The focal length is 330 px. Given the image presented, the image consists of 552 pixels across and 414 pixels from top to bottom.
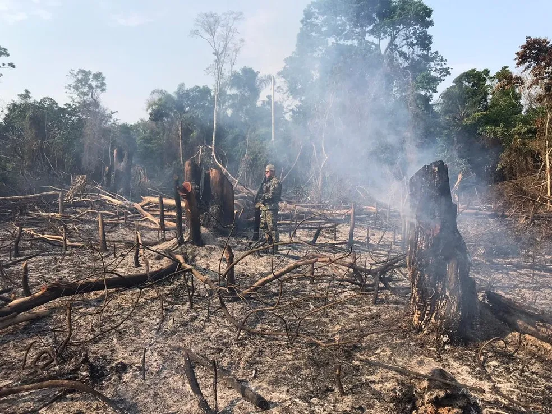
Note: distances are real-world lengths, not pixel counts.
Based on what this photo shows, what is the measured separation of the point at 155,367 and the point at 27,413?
935 mm

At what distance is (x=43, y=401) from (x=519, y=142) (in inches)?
607

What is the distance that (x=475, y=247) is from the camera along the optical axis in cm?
739

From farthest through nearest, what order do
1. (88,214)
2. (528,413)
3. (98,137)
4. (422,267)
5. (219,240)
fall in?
(98,137), (88,214), (219,240), (422,267), (528,413)

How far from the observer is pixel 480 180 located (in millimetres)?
15953

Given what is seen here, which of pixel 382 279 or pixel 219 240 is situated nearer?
pixel 382 279

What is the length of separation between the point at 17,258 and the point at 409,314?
21.9 feet

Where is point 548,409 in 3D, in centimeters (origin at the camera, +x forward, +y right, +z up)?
(246, 203, -151)

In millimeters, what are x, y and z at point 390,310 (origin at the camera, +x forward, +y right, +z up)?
(4227, 1468, -1325)

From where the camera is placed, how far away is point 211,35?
23531 mm

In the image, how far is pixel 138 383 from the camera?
9.15 feet

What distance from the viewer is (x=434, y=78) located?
659 inches

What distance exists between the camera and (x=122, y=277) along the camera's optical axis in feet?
13.3

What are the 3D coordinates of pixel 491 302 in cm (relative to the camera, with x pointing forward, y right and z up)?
(388, 253, -112)

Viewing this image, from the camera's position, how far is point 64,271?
18.0 feet

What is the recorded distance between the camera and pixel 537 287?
5203 millimetres

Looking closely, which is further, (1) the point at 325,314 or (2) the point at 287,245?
(2) the point at 287,245

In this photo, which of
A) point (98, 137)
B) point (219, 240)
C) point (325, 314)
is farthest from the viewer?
point (98, 137)

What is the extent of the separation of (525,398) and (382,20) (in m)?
20.9

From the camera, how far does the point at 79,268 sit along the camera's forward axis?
5.67m

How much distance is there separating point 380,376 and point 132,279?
130 inches

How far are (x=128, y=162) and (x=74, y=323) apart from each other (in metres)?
11.4

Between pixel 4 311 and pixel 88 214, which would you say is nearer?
pixel 4 311
